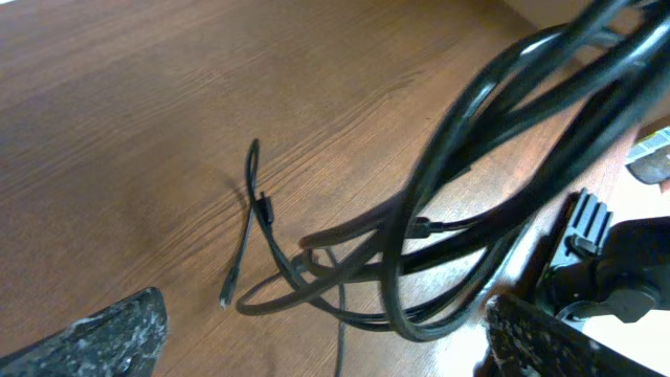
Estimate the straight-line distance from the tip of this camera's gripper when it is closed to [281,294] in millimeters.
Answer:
288

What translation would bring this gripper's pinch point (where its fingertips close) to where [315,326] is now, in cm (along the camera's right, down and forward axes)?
(-2.0, 11.2, 26.6)

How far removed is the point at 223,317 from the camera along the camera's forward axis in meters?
0.34

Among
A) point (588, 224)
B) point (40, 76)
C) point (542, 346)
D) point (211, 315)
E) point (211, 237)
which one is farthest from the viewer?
point (588, 224)

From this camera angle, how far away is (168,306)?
33.3cm

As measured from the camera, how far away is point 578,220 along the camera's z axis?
1.654 ft

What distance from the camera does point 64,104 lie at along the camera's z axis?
39.4 cm

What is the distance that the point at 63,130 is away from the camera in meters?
0.38

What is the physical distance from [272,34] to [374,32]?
182 mm

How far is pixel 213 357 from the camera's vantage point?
325 mm

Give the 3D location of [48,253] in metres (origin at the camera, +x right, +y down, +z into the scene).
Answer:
(-0.278, 0.063, 0.325)

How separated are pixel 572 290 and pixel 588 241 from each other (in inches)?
4.21

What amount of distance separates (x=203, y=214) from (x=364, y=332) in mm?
222

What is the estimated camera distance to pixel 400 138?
50.6 centimetres

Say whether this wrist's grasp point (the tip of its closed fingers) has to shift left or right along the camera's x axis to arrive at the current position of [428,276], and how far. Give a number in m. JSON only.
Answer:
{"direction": "right", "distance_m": 0.116}

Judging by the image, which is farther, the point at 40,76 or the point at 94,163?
the point at 40,76

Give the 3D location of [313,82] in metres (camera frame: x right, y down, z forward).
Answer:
(-0.033, -0.160, 0.509)

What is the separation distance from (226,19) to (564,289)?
596 mm

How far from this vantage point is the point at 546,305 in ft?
1.36

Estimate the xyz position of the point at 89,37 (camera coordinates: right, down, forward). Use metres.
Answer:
(-0.324, -0.200, 0.442)

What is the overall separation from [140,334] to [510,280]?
47.1 centimetres

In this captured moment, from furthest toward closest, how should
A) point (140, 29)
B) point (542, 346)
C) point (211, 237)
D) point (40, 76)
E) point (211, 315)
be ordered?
point (140, 29), point (40, 76), point (211, 237), point (211, 315), point (542, 346)

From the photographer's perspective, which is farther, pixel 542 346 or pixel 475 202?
pixel 475 202

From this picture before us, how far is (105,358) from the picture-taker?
0.227 feet

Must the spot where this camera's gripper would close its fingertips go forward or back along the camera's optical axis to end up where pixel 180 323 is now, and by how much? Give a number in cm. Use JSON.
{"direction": "forward", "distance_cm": 23.5}

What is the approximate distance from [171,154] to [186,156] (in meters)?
0.02

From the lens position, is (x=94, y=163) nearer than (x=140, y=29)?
Yes
